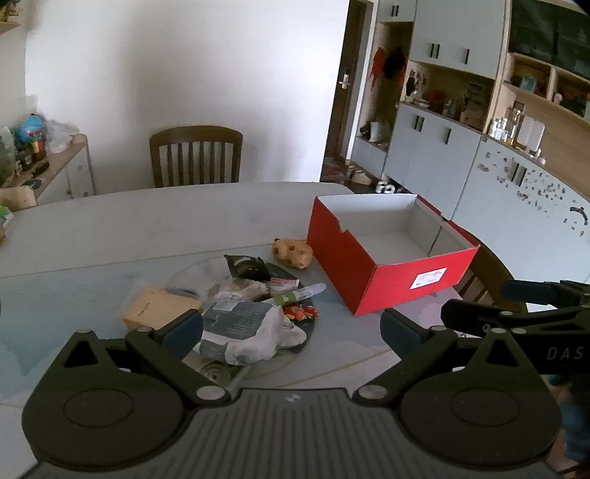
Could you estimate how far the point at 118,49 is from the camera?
2.664 feet

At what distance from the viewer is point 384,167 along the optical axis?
2.764 m

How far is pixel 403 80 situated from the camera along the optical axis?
86.75 inches

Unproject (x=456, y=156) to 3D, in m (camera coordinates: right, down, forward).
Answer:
(1.334, -0.720, 1.875)

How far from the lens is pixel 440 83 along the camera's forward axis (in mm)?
2128

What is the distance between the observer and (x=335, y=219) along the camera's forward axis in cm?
45.8

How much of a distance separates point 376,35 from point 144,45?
2673mm

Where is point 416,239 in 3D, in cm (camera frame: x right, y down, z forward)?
(30.2, -1.3, 62.7)

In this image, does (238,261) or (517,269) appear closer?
(238,261)

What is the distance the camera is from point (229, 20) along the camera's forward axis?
927 mm

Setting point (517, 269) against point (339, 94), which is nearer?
point (517, 269)

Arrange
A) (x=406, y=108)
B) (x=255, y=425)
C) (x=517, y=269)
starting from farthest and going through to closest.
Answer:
(x=406, y=108)
(x=517, y=269)
(x=255, y=425)

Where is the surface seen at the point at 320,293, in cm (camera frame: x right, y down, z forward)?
(4.7, 8.3, 46.3)

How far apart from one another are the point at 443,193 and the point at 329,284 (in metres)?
2.079

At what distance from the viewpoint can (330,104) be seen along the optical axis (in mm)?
1372

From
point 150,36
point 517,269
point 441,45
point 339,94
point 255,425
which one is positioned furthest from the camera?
point 339,94

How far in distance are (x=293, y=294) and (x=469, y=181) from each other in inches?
80.27

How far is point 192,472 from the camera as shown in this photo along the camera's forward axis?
1.32 inches

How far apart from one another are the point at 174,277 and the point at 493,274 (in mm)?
731

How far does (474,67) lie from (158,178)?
234.1 cm

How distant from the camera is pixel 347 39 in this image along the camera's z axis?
2506 millimetres

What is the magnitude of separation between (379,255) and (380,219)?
9.3 cm

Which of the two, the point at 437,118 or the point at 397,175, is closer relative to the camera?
the point at 437,118
